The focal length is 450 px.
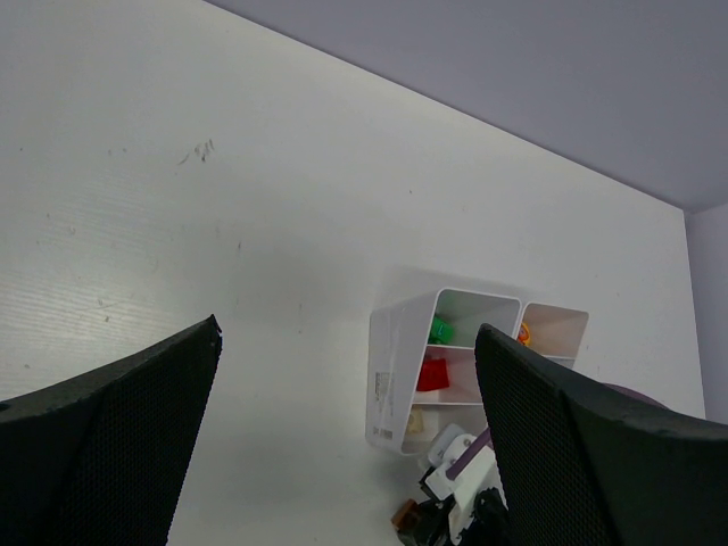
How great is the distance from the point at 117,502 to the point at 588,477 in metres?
0.09

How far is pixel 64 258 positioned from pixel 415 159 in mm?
397

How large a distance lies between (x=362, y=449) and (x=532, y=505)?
38.8 cm

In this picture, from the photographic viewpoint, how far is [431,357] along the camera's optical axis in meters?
0.49

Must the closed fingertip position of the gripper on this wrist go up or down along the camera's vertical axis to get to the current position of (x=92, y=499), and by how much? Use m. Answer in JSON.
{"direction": "down", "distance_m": 0.024}

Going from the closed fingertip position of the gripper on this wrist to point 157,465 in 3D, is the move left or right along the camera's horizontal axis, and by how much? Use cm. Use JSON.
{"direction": "left", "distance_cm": 4.4}

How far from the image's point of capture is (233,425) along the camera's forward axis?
1.344ft

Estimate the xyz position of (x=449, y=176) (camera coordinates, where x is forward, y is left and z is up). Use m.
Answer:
(0.586, -0.115, 0.130)

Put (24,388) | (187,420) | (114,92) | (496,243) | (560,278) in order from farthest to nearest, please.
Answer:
(560,278)
(496,243)
(114,92)
(24,388)
(187,420)

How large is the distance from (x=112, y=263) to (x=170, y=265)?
4.8 cm

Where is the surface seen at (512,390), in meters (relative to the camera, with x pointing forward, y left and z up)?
(0.110, -0.037, -0.028)

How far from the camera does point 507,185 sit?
2.072 ft

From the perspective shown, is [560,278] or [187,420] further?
[560,278]

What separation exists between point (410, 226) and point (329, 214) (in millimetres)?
106

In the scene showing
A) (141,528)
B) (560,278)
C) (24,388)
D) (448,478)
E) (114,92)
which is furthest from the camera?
(560,278)

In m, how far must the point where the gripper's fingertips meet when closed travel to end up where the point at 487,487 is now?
0.26

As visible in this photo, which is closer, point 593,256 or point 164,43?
point 164,43

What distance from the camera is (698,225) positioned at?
838 mm

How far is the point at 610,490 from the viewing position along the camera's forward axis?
0.07m

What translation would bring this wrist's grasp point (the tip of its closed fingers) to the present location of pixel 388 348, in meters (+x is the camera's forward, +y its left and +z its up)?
(0.295, -0.032, -0.055)

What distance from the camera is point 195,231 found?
0.43 metres

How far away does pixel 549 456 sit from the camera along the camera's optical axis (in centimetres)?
8.8

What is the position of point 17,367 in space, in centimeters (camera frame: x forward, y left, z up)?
(34.7, 27.2, -7.3)

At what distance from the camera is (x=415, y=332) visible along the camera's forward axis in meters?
0.40

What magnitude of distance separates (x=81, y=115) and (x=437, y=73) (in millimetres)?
395

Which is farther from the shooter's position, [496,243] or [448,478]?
[496,243]

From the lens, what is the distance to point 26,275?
14.20 inches
